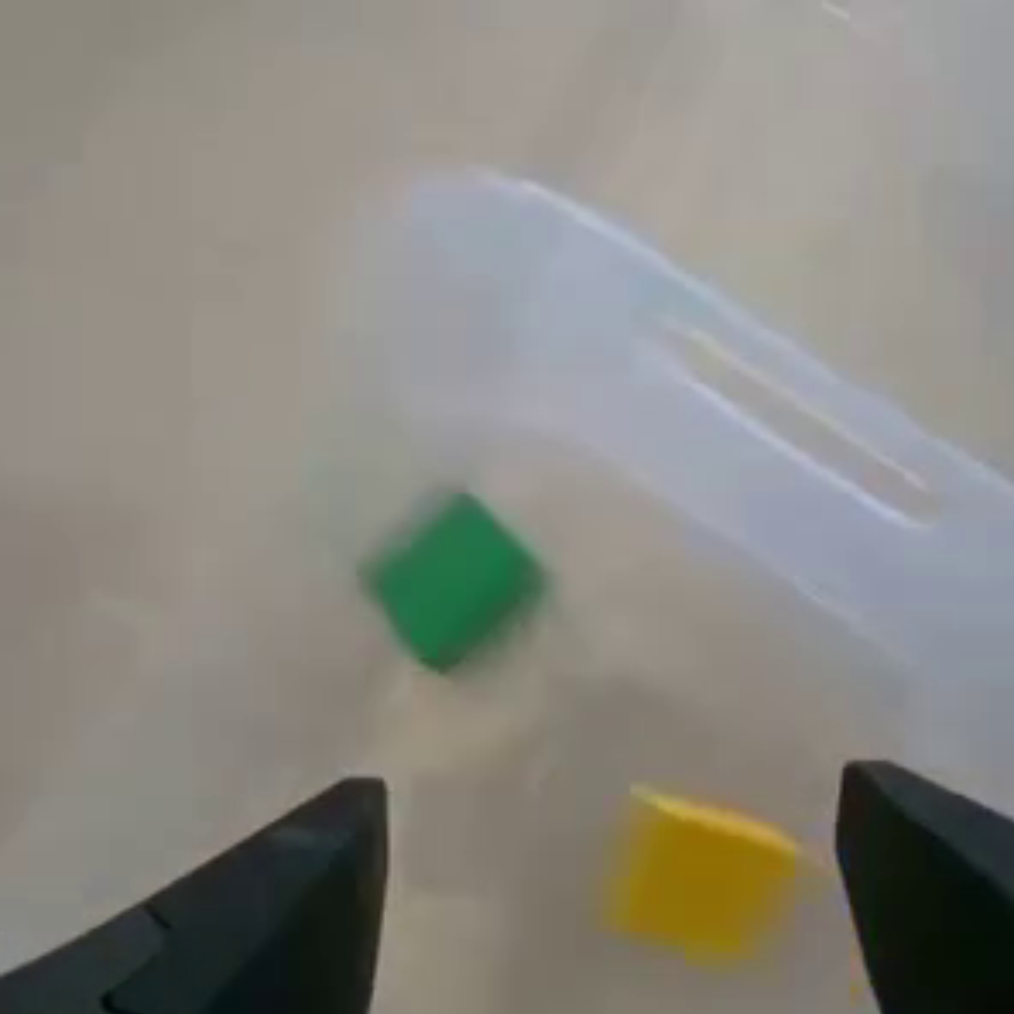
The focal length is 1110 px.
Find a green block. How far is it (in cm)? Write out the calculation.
Pixel: (457, 580)
Edge pixels: (398, 637), (507, 528)
Span in pixels = √((507 − 398)² + (637 − 528)²) = 154 px
Actual span ≈ 3.1 cm
Distance from the camera = focal length × actual span / span in pixels = 1110 × 3.1 / 154 = 22.3 cm
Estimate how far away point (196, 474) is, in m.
0.25
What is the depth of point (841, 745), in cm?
23.2
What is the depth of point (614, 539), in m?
0.24
